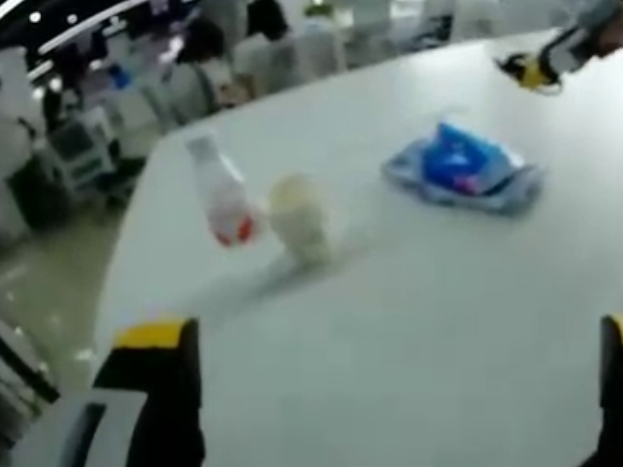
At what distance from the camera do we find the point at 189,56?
171.7 cm

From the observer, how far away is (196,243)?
1.607ft

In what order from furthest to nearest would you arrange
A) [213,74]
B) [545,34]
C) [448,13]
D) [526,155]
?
[448,13] → [213,74] → [545,34] → [526,155]

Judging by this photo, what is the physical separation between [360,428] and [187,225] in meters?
0.414

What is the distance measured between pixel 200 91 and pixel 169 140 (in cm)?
91.8

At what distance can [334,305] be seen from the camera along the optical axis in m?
0.330

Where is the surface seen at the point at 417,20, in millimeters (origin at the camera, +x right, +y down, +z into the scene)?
(899, -1952, 2631)

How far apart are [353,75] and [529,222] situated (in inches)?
34.64

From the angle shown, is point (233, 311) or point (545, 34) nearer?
point (233, 311)

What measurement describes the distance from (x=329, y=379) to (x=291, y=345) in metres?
0.053

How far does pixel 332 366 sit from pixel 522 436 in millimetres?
159

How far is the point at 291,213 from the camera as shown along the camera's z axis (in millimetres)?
335

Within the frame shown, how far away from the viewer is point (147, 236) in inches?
21.56

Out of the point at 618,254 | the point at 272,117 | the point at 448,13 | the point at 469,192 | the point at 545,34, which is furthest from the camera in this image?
the point at 448,13

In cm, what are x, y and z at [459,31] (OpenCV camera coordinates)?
(96.0, -136.7, 189.9)

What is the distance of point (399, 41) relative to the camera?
8.158 ft

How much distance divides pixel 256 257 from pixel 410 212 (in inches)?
7.75

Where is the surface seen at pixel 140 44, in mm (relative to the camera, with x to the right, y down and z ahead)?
(-1692, -1589, 2573)

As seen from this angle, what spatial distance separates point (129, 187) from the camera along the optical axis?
2.849 metres

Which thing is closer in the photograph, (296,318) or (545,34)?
(296,318)

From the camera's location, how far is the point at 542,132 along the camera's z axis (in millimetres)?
458

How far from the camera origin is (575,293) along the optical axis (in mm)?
237

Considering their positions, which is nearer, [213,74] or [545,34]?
[545,34]
